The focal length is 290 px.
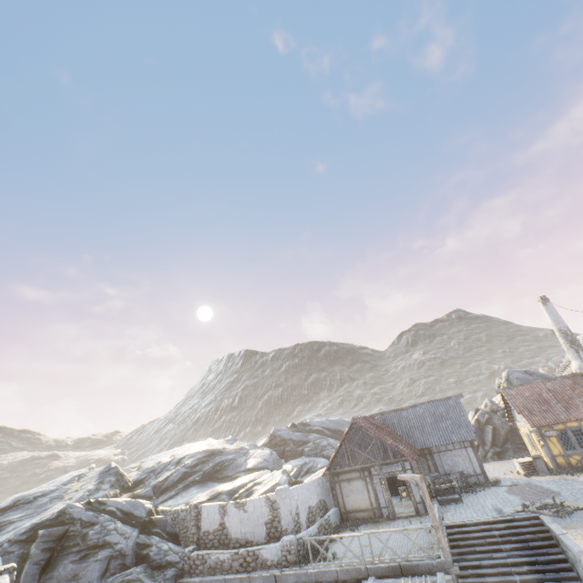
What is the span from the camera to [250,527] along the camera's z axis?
53.9 ft

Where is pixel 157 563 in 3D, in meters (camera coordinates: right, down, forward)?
(-7.31, 14.79, 15.86)

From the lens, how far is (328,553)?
1509cm

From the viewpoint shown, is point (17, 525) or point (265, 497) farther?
point (17, 525)

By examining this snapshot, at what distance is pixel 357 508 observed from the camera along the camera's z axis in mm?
18812

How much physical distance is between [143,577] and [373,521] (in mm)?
13140

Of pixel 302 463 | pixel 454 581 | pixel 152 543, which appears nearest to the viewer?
pixel 454 581

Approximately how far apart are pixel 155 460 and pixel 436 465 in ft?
90.4

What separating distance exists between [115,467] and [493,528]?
27131 millimetres

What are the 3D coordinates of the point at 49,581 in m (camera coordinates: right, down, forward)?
(-12.15, 14.57, 14.64)

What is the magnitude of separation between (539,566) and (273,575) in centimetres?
1178

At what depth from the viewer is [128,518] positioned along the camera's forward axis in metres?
17.9

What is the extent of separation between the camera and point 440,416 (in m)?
23.7

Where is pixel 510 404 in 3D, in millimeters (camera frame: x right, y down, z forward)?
(17122, 8792, 22781)

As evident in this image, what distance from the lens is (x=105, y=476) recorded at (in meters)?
23.4

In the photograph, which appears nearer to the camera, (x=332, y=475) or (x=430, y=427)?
(x=332, y=475)

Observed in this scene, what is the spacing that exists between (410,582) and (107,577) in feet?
47.8

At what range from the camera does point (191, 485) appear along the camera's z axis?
25812mm

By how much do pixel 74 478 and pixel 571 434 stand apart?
124ft

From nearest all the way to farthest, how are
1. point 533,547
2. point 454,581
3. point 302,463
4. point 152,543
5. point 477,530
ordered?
point 454,581 < point 533,547 < point 477,530 < point 152,543 < point 302,463

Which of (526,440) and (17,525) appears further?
(526,440)

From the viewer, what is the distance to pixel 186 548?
656 inches

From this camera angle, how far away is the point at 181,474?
26594mm
